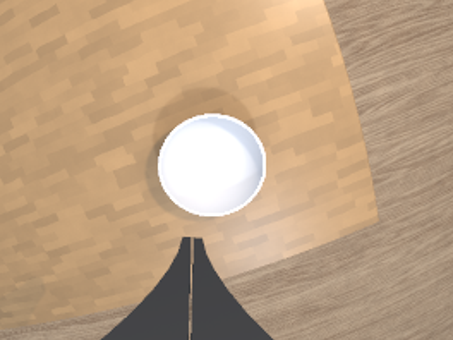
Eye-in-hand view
left or right from the jaws to the bowl at 211,165:
Right.
required lateral move for pixel 76,227:
Left.
gripper tip distance to pixel 364,179:
13.5 inches.
